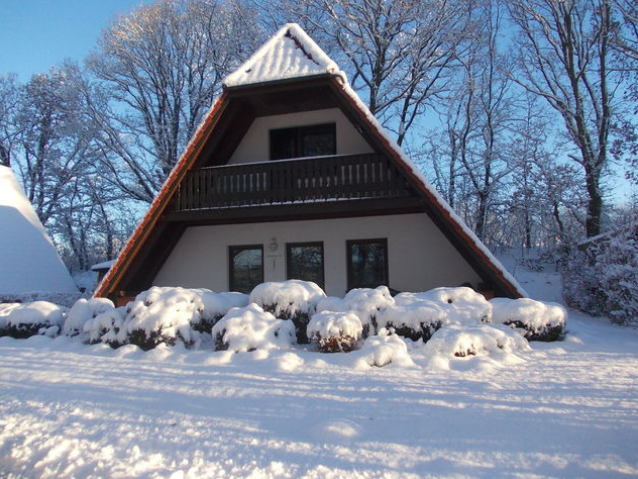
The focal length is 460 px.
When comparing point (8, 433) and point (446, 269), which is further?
point (446, 269)

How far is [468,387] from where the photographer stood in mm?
5093

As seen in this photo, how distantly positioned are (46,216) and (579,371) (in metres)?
31.3

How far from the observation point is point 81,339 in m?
8.78

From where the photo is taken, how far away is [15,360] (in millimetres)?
7403

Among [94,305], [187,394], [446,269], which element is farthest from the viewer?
[446,269]

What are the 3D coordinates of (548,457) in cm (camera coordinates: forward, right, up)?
(342, 172, -163)

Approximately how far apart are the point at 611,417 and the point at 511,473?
63.2 inches

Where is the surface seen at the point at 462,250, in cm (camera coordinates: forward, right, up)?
(1027, 323, -24)

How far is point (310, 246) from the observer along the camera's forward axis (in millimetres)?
11953

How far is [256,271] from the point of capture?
483 inches

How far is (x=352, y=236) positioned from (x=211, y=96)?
16.6 m

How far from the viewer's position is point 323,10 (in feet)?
69.3

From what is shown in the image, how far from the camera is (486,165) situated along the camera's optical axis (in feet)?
74.7

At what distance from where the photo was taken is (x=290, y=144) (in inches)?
498

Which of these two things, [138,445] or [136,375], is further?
[136,375]

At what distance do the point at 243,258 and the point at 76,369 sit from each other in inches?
243

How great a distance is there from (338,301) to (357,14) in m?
17.2

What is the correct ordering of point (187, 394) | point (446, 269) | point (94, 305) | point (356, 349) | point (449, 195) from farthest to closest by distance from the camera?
point (449, 195), point (446, 269), point (94, 305), point (356, 349), point (187, 394)

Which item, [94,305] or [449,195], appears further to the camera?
[449,195]

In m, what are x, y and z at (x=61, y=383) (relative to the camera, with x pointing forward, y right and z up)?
(5.86, -3.31, -1.85)

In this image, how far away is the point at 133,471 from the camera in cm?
332

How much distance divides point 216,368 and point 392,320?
291cm
